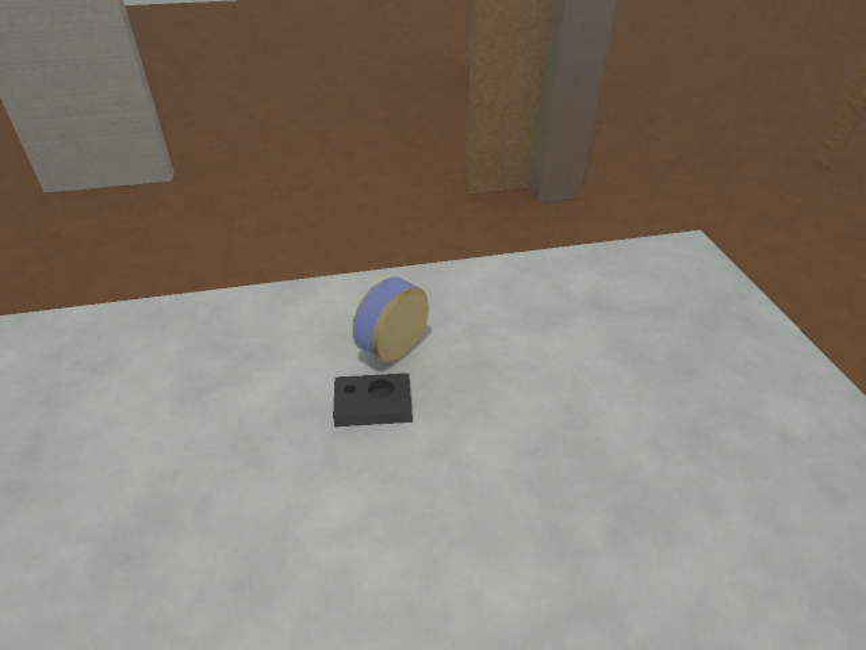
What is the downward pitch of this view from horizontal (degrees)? Approximately 42 degrees.
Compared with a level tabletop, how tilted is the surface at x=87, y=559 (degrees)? Approximately 0 degrees.
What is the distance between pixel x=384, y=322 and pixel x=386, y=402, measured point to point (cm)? Approximately 8 cm.
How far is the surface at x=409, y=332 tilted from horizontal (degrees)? Approximately 90 degrees.
